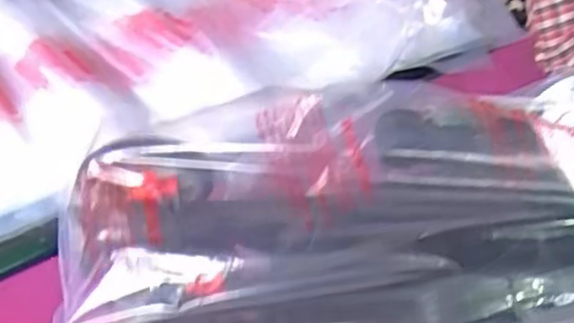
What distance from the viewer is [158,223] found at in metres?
0.659

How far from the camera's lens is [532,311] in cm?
60.3

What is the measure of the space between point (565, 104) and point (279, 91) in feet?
0.970

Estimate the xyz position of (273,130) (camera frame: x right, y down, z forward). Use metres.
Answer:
(-0.010, -0.028, 0.658)

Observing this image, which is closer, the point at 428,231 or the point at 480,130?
the point at 428,231

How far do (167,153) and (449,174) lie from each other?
0.269 meters

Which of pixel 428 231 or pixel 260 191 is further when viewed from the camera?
pixel 260 191

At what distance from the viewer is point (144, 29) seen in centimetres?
106.3

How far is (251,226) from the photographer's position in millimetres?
658

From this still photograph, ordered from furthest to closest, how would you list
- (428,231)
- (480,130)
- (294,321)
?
(480,130)
(294,321)
(428,231)

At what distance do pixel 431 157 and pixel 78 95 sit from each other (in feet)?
1.818

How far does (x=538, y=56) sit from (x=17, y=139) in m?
0.748

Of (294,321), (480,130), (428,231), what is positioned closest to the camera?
(428,231)

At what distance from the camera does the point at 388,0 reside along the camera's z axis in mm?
1029

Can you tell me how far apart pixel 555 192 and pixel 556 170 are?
0.080 feet

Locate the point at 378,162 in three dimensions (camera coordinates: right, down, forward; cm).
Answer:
(9.1, 0.1, 65.9)

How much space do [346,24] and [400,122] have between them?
0.348 metres

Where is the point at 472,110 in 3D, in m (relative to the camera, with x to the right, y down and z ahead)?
(0.203, -0.057, 0.725)

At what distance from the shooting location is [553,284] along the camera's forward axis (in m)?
0.589

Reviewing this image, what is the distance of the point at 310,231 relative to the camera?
0.612 meters

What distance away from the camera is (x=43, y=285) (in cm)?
78.3

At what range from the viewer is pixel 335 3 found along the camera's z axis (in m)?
1.054
